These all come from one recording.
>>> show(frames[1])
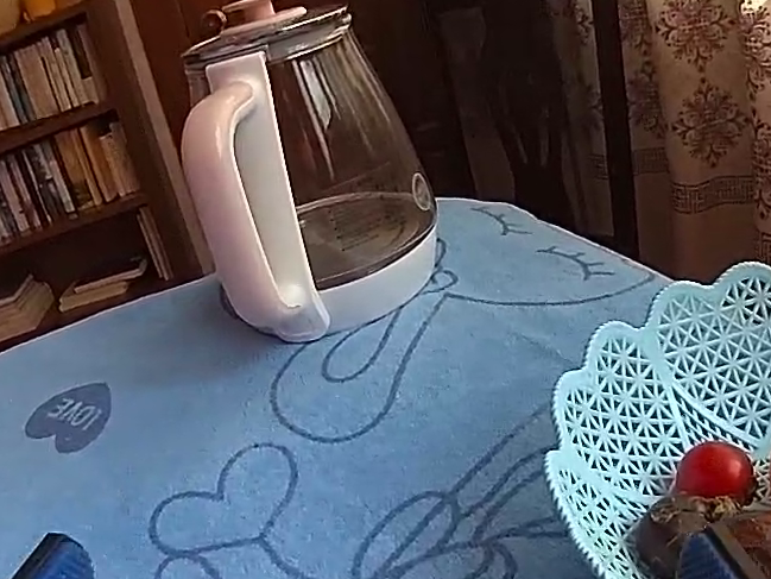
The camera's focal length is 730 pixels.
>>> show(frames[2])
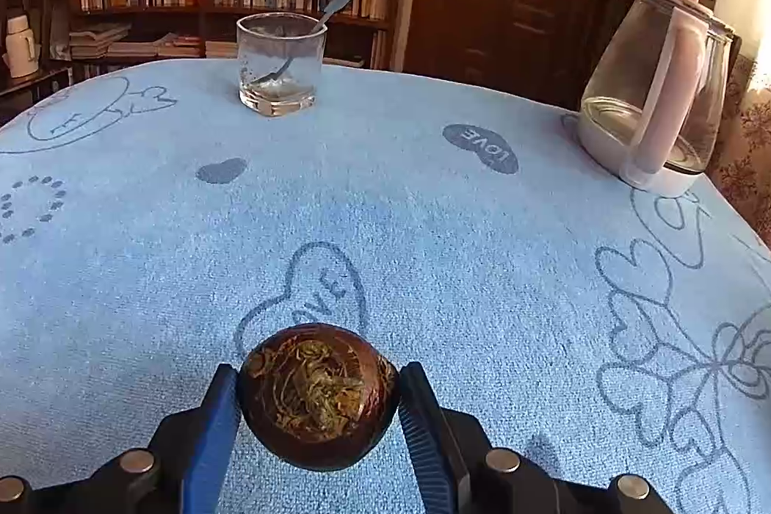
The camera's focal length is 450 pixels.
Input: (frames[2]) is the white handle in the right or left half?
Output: Right
